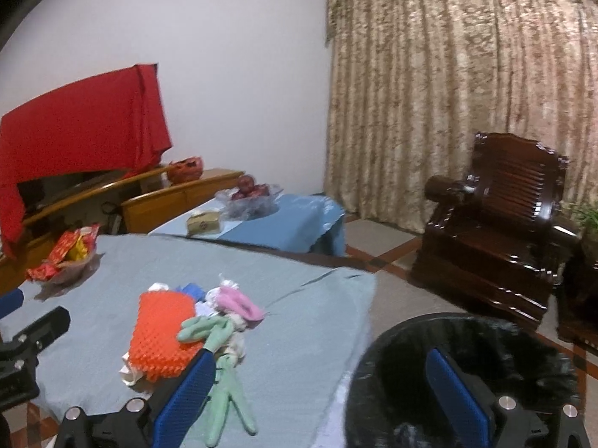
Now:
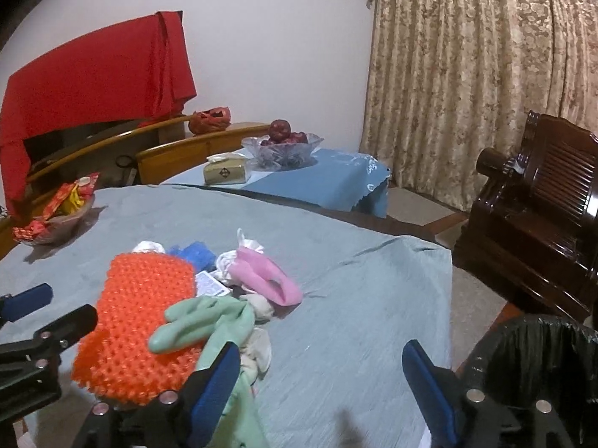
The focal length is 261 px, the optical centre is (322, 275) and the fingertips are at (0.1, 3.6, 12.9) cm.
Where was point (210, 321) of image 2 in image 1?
[208, 327]
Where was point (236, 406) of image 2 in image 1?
[225, 376]
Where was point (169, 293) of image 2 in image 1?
[180, 314]
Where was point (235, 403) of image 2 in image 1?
[224, 374]
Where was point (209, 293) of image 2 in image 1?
[205, 314]
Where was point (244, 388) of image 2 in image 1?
[230, 367]
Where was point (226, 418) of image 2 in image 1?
[219, 383]
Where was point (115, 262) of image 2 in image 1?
[142, 296]
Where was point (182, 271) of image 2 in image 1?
[186, 301]
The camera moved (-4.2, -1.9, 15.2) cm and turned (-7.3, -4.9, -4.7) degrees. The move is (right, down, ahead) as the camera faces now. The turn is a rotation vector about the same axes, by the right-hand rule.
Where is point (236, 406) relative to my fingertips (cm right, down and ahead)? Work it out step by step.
Same point in image 1: (225, 376)
Lens distortion: significant, but it mostly cancels in the depth
Corrected for the turn = (225, 376) rotated by (7.3, 4.9, 4.7) degrees = (247, 330)
Shift in y = 330 - 406 = -76 px
Pixels from centre = 330 - 275 = 55 px
Depth = (focal length × move down - pixels from centre × move ahead) / shift = (261 × (-1.9) - 55 × 15.2) / (-76) = (-495.9 - 836) / (-76) = -1331.9 / (-76) = 17.5 cm
Right of the camera ≈ -6.6 cm
Down from the camera ≈ 10.1 cm
Offset = (right, down, depth) - fingertips = (-6.6, 10.1, 17.5) - (0.1, 3.6, 12.9) = (-6.7, 6.5, 4.6) cm
Would the fingertips close on that exact spot? no
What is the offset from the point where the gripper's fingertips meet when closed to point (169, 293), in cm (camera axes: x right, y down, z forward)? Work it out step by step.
Same point in image 1: (180, 314)
Lens distortion: too large to triangulate
Estimated depth ≈ 20.2 cm
Right of the camera ≈ -13.5 cm
Down from the camera ≈ 1.6 cm
Offset = (right, down, depth) - fingertips = (-13.5, 1.6, 20.2) - (0.1, 3.6, 12.9) = (-13.6, -2.0, 7.3) cm
Would the fingertips close on that exact spot? no
